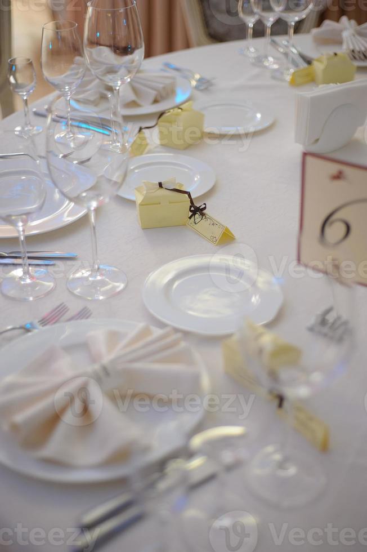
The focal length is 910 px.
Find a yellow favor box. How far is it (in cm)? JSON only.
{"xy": [161, 205], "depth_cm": 116.1}
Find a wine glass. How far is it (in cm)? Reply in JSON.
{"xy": [303, 382], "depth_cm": 83.0}
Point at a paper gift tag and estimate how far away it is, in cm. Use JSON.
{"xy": [210, 228], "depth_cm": 114.6}
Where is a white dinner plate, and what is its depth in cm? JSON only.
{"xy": [211, 294], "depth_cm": 104.2}
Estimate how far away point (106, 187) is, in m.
1.047
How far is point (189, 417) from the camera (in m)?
0.875
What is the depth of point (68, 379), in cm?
88.1
